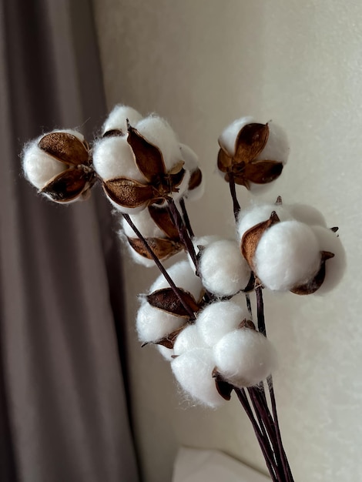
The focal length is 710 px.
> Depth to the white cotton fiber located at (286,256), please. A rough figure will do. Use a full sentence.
In camera coordinates, the white cotton fiber located at (286,256) has a depth of 15 inches.
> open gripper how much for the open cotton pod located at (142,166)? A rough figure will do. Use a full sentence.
Side to side, the width of the open cotton pod located at (142,166) is about 2 inches.
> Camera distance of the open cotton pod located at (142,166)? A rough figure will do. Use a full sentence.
The open cotton pod located at (142,166) appears at a camera distance of 17 inches.
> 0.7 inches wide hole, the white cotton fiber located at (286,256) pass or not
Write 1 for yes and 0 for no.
0
